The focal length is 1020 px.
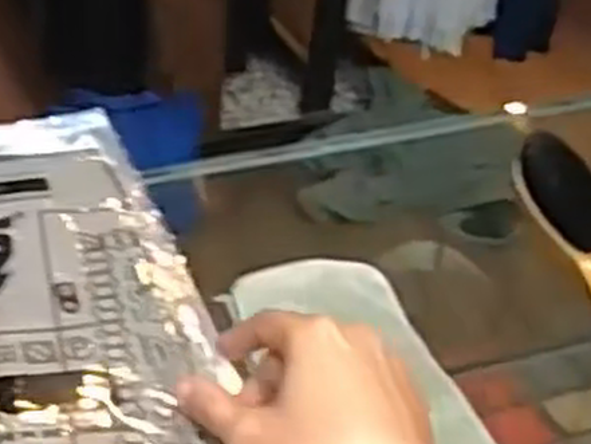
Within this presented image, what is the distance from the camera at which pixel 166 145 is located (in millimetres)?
2663

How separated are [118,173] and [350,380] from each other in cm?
25.9

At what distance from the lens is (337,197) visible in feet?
9.038

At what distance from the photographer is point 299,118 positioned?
2.955 meters

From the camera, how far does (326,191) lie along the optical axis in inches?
108.99

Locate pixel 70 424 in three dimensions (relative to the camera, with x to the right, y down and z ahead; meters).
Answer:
(-0.107, 0.096, 0.477)

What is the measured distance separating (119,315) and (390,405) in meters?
0.170

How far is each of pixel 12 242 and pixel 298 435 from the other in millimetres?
230

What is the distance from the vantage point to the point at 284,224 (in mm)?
2754

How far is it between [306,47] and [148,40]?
18.71 inches

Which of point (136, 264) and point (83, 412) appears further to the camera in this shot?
point (136, 264)

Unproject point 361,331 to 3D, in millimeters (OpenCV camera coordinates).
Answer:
(29, 50, 477)

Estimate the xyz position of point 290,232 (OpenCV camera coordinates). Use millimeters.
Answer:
(-19, 29, 2759)

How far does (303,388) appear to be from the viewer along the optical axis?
44.6cm

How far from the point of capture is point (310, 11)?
9.148 ft

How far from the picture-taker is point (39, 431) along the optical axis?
469mm

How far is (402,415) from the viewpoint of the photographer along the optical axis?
447 millimetres

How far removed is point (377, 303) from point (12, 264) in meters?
0.246

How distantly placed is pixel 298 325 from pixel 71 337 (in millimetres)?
132
